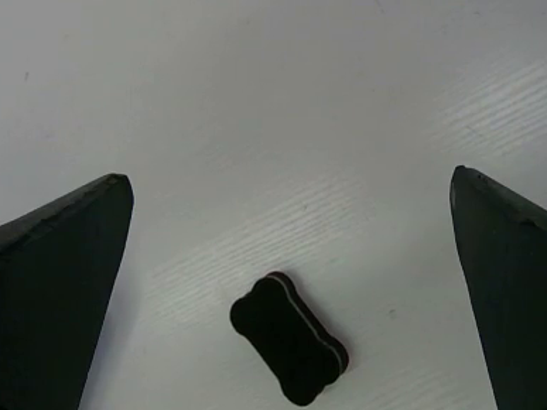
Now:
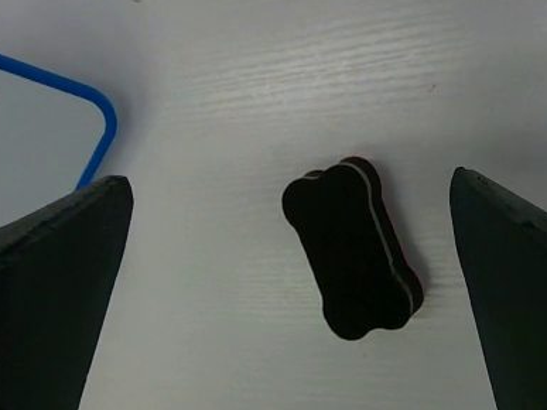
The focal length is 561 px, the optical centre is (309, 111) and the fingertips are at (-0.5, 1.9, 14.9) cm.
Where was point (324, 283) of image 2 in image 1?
[275, 365]
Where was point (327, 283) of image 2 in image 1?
[277, 364]
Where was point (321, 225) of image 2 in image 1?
[263, 325]
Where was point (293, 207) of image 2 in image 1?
[239, 319]
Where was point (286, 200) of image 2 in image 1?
[233, 316]
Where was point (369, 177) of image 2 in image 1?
[285, 282]
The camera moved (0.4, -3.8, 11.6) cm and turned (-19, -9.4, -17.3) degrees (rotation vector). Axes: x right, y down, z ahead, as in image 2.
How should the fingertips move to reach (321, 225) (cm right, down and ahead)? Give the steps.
Same point in image 1: (263, 325)
Lens distortion: small
Corrected for the turn = (263, 325) rotated by (19, 9.4, 17.3) degrees = (324, 123)
Parallax in y = 123 - 225 = -102 px
Pixels from centre = 123 - 111 = 12 px
Depth = (focal length * move down - pixels from centre * move ahead) / parallax = (561 * (-3.8) - 12 * 11.6) / (-102) = (-2131.8 - 139.2) / (-102) = -2271 / (-102) = 22.3 cm
Right of the camera = (x - centre x) * depth / focal length = (321 - 309) * 22.3 / 561 = 0.5 cm
Down from the camera = (y - centre y) * depth / focal length = (225 - 111) * 22.3 / 561 = 4.5 cm
From the fingertips = (right, down, depth) - fingertips = (0.5, 4.5, 22.3) - (-0.5, 1.9, 14.9) = (1.0, 2.6, 7.4) cm
Is that point where the fingertips would close? no
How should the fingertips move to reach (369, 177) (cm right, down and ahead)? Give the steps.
Same point in image 1: (285, 282)
Lens distortion: small
Corrected for the turn = (285, 282) rotated by (19, 9.4, 17.3) degrees = (355, 93)
Parallax in y = 93 - 177 = -84 px
Pixels from centre = 93 - 111 = -18 px
Depth = (focal length * move down - pixels from centre * move ahead) / parallax = (561 * (-3.8) - (-18) * 11.6) / (-84) = (-2131.8 - (-208.8)) / (-84) = -1923 / (-84) = 22.9 cm
Right of the camera = (x - centre x) * depth / focal length = (369 - 309) * 22.9 / 561 = 2.4 cm
Down from the camera = (y - centre y) * depth / focal length = (177 - 111) * 22.9 / 561 = 2.7 cm
From the fingertips = (right, down, depth) - fingertips = (2.4, 2.7, 22.9) - (-0.5, 1.9, 14.9) = (2.9, 0.8, 8.0) cm
Is that point where the fingertips would close? no
